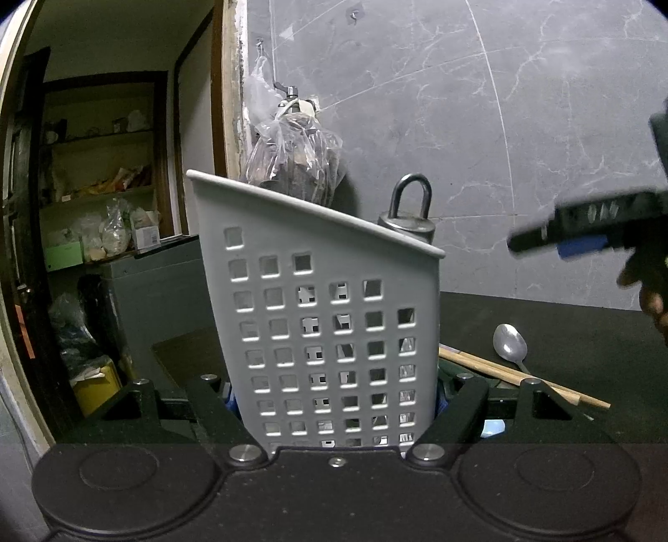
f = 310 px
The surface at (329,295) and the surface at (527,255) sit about 19.2 inches from each other.
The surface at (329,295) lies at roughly 3.3 inches from the camera.
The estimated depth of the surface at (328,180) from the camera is 22.8 inches.
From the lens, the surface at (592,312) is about 14.0 inches away.
